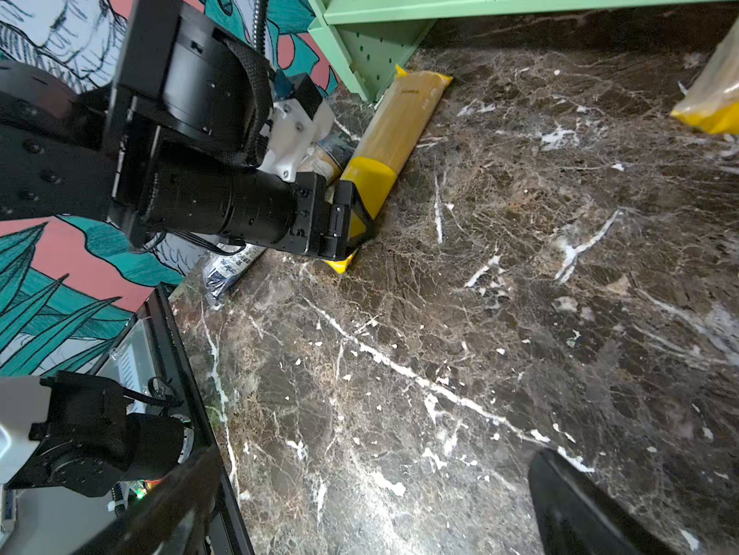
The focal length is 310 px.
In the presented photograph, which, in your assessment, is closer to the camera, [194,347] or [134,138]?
[134,138]

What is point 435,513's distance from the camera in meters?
0.224

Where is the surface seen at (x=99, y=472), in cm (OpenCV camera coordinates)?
(-24.5, 16.5, 27.9)

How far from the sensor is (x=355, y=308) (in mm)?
336

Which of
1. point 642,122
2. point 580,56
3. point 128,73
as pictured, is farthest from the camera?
point 580,56

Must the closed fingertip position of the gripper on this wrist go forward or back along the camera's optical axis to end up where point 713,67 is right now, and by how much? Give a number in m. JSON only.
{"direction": "forward", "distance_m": 0.023}

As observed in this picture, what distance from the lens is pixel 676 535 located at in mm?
164

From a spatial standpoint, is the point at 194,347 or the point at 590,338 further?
the point at 194,347

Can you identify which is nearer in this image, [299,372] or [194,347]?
[299,372]

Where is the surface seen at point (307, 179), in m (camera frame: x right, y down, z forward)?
(-0.053, -0.078, 0.270)

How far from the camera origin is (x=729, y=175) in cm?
22.1

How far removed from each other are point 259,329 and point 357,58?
0.368 metres

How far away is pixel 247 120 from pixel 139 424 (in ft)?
1.029

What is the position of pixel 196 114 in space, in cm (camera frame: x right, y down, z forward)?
(-9.9, -8.7, 18.1)

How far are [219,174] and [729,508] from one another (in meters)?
0.354

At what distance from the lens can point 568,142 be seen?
29.3 cm

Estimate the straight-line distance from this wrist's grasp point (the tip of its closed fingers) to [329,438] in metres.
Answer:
0.219

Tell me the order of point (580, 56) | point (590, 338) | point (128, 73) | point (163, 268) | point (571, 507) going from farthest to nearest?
point (163, 268) > point (580, 56) > point (590, 338) > point (128, 73) > point (571, 507)

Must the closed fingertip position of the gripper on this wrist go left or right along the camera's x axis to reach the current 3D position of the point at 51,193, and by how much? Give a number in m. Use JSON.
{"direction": "left", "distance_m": 0.162}

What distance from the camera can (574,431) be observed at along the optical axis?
0.204 meters

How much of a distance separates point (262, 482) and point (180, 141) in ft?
0.956

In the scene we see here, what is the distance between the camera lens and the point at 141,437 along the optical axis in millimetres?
320

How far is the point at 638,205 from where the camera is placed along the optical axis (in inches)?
9.51

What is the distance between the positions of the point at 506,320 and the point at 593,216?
0.107m

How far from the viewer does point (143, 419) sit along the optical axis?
333mm

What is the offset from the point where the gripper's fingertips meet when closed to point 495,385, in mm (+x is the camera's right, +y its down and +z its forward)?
(98, 25, 146)

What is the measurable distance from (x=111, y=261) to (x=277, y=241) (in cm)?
42.3
